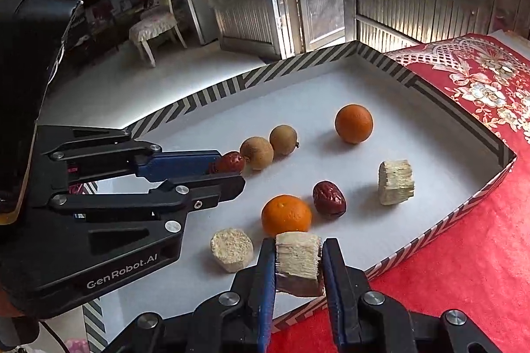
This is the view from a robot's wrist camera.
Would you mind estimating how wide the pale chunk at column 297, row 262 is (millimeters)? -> 17 millimeters.
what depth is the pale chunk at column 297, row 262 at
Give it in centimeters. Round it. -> 10 centimeters.
